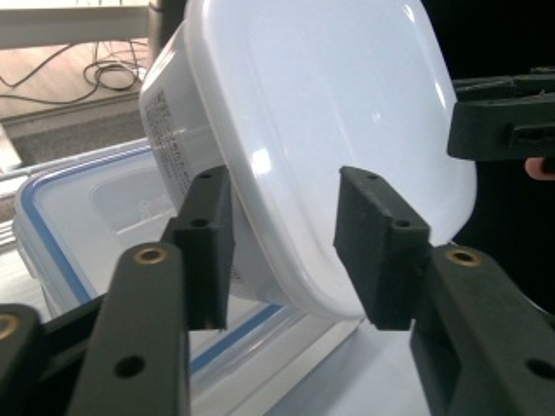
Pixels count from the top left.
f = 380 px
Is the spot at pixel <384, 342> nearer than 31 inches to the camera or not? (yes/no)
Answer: Yes.
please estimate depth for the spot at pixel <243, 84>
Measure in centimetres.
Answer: 13.7 centimetres.
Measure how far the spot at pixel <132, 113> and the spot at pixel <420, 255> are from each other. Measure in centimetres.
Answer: 182.8 centimetres.
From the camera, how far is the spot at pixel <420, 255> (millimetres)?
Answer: 83 millimetres.
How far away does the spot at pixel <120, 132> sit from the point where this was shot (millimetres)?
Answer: 1597 millimetres.
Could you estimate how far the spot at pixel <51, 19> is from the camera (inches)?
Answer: 53.7 inches.
